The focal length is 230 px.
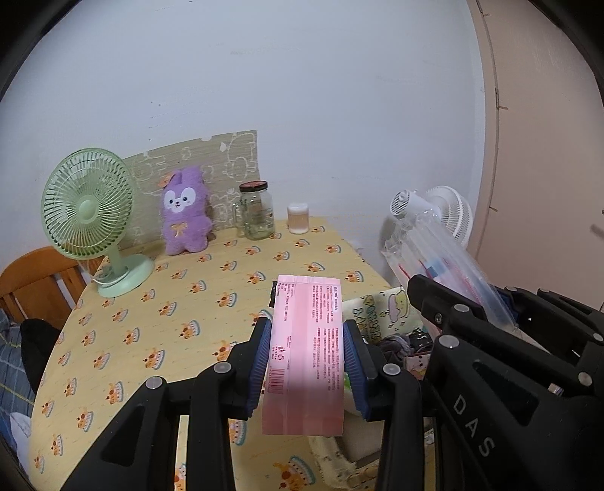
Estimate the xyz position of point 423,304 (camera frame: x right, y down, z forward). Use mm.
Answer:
(58, 19, 101)

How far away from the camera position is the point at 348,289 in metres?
0.402

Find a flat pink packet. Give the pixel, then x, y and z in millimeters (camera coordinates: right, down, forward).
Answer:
(307, 351), at (1, 45, 113)

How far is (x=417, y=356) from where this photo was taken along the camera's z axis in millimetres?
186

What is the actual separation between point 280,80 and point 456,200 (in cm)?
63.9

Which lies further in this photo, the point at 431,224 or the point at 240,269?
the point at 240,269

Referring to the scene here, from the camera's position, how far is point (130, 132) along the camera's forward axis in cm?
42.7

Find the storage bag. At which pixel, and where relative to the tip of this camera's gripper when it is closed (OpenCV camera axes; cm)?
(381, 314), offset (8.5, 2.0, 10.9)

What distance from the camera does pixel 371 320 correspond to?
238mm

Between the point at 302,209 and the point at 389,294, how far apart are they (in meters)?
0.403

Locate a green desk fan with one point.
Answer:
(91, 219)

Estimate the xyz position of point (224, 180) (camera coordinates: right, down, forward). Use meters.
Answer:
(-0.225, -0.237, 0.601)

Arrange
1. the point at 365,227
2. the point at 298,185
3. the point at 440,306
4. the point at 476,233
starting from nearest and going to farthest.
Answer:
the point at 440,306, the point at 298,185, the point at 365,227, the point at 476,233

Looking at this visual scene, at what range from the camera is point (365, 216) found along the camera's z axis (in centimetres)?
80.6

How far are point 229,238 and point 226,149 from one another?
0.819 ft

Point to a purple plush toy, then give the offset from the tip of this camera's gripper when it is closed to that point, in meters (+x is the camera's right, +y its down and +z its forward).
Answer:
(185, 212), offset (-0.292, -0.163, 0.379)

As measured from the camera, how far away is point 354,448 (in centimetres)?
15.6

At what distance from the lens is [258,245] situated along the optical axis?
0.564 m

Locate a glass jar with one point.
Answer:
(257, 212)

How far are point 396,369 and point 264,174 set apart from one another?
2.128ft

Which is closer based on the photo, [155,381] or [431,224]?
[155,381]

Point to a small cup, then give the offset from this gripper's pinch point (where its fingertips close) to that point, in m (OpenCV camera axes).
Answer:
[298, 219], offset (-0.014, -0.150, 0.466)

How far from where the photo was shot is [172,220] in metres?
0.506
